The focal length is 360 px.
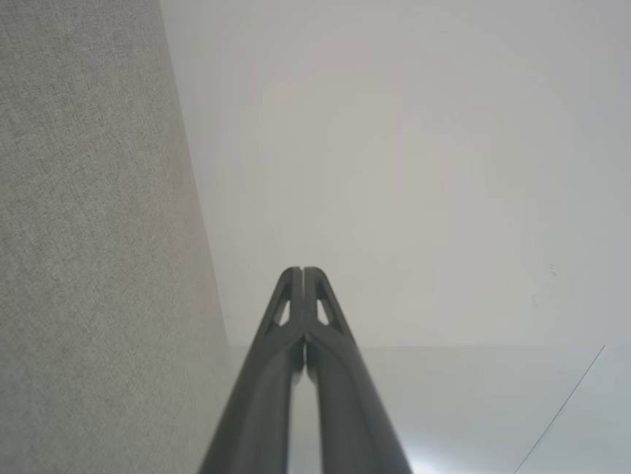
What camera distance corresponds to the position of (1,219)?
0.146 meters

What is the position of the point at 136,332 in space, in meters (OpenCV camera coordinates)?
(-0.131, 0.070, 0.261)

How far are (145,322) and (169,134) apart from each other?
17.1 centimetres

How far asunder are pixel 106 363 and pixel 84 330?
3.5 cm

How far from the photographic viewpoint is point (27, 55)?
157 mm

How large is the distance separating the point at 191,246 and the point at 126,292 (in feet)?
0.470

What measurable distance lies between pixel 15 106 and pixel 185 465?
35.6 cm

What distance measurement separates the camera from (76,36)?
0.191m

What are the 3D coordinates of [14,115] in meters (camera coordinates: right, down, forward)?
(-0.136, -0.054, 0.151)

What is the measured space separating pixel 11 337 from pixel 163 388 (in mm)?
177

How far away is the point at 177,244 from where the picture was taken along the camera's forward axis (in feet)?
1.114

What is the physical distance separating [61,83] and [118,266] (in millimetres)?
116

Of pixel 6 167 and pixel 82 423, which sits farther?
pixel 82 423

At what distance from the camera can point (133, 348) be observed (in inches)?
10.08

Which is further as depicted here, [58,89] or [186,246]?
[186,246]

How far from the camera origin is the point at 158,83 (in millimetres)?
303

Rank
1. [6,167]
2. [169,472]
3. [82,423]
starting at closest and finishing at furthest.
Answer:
[6,167] < [82,423] < [169,472]

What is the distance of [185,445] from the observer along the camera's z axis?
36.0 centimetres

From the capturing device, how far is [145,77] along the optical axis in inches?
10.91

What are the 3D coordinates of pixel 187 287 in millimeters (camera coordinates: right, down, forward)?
(-132, 51, 367)

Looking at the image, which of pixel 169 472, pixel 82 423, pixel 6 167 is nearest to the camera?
pixel 6 167

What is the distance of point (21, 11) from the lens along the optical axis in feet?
0.500
